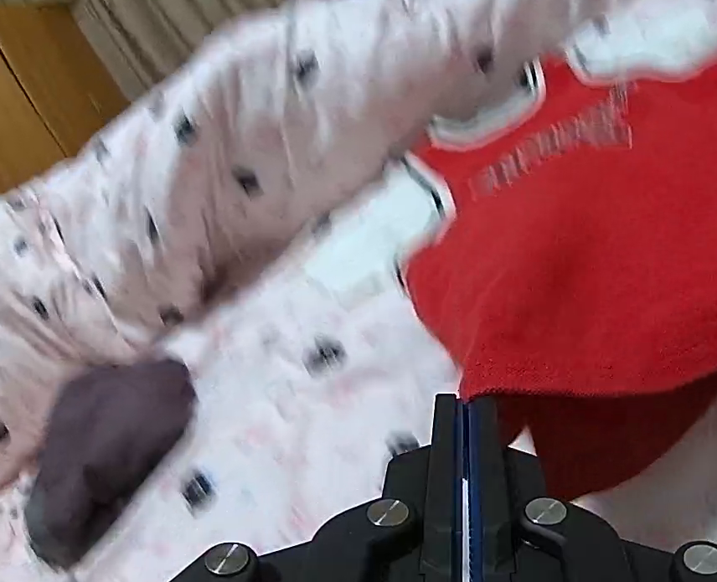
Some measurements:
> What is the distance between the camera and the spot at pixel (684, 83)? No need to be exact. Answer in a sentence.
The camera is 30 centimeters from the spot at pixel (684, 83).
> What is the distance between the camera and the spot at pixel (152, 5)? No need to be exact. Answer in a sentence.
The camera is 194 centimeters from the spot at pixel (152, 5).
> What is the distance between the camera and the spot at pixel (653, 334)? No need to be exact. Answer in a sentence.
The camera is 15 centimeters from the spot at pixel (653, 334).
> What is the distance between the camera and the spot at pixel (94, 491)? No need to be exact. Answer in a sentence.
The camera is 33 centimeters from the spot at pixel (94, 491).
> What is the distance between the camera and the spot at pixel (110, 316)? No need to be exact. Answer in a sentence.
The camera is 64 centimeters from the spot at pixel (110, 316).
> What is the distance between the camera and the spot at pixel (504, 84)? No need to be exact. Answer in a sentence.
The camera is 52 centimeters from the spot at pixel (504, 84).
